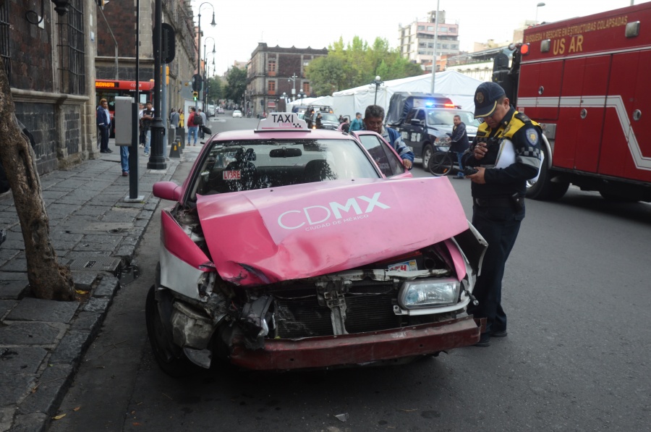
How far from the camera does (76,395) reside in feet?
12.1

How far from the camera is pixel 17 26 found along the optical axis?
38.0 ft

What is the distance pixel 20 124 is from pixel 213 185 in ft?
5.81

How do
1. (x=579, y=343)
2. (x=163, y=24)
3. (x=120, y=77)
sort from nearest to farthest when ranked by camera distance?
(x=579, y=343) → (x=163, y=24) → (x=120, y=77)

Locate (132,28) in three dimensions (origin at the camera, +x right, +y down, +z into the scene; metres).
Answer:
(-10.93, -10.62, 36.00)

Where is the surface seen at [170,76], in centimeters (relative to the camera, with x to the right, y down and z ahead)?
(-1099, -988, 4497)

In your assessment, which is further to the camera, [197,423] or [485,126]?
[485,126]

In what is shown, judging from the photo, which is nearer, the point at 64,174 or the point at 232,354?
the point at 232,354

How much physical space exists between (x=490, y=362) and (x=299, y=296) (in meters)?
1.56

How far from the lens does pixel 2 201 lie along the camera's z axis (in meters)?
9.80

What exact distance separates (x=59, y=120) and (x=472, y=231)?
41.3ft

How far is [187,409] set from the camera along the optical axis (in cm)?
353

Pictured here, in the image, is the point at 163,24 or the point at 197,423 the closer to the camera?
the point at 197,423

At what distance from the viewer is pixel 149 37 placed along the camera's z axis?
34.6 meters

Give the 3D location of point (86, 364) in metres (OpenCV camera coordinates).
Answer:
(-1.56, 0.97, 4.16)

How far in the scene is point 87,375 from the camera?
13.1 ft

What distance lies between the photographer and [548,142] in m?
12.2

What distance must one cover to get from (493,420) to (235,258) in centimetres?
165

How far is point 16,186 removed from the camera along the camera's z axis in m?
4.81

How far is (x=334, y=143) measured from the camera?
5.49 metres

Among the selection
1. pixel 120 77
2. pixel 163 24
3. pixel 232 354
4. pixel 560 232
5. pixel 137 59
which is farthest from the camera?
pixel 120 77

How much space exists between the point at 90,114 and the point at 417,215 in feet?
51.4

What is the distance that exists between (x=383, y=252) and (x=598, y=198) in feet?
37.6
